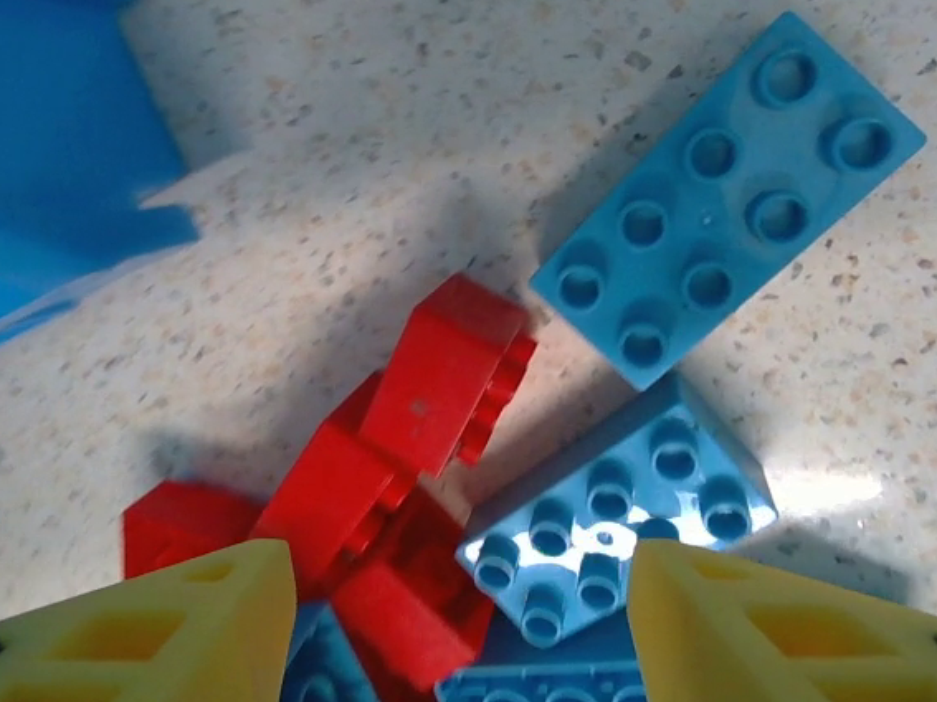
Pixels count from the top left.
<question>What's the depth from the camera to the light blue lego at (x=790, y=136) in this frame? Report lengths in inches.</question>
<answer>4.2 inches</answer>
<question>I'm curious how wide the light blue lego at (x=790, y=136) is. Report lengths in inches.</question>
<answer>1.2 inches</answer>
